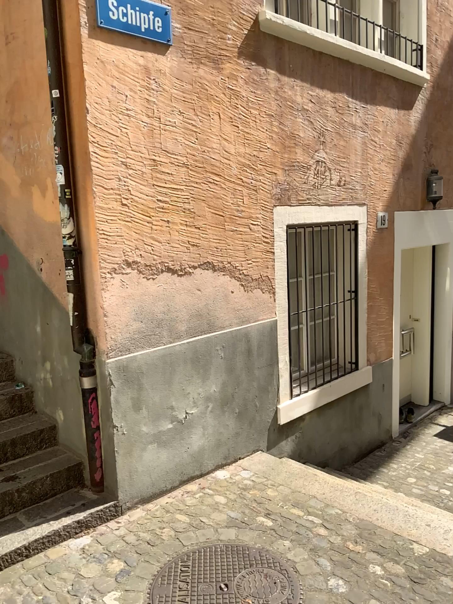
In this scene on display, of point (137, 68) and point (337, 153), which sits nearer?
point (137, 68)

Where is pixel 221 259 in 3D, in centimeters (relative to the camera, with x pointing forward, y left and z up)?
(350, 4, 28)

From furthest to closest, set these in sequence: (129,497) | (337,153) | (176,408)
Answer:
1. (337,153)
2. (176,408)
3. (129,497)

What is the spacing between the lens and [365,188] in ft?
15.7

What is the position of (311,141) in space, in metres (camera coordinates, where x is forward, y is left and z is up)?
(4.12, -0.69, 1.30)

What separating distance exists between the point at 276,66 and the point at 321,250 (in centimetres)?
172

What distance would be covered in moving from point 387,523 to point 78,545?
170 centimetres

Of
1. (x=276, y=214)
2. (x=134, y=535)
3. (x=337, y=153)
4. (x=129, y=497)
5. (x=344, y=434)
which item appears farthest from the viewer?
(x=344, y=434)

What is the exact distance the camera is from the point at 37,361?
3465 millimetres

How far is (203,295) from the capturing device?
11.2 ft

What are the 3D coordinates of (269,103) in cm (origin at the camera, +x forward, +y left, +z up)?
(370, -31, 145)

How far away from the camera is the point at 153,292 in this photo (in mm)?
3098

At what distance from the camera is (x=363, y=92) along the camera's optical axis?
15.0 feet

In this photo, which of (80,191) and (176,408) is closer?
(80,191)

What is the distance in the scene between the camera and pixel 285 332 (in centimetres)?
412

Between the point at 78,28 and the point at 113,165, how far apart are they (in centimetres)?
72

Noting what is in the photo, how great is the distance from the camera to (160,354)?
10.4 feet

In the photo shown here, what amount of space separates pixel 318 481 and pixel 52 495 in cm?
169

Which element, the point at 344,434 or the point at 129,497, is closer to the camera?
the point at 129,497

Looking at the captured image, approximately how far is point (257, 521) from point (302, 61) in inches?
132

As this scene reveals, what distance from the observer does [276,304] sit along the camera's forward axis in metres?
3.92

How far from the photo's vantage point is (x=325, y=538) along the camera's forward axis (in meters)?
2.73

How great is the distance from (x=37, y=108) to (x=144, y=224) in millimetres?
990
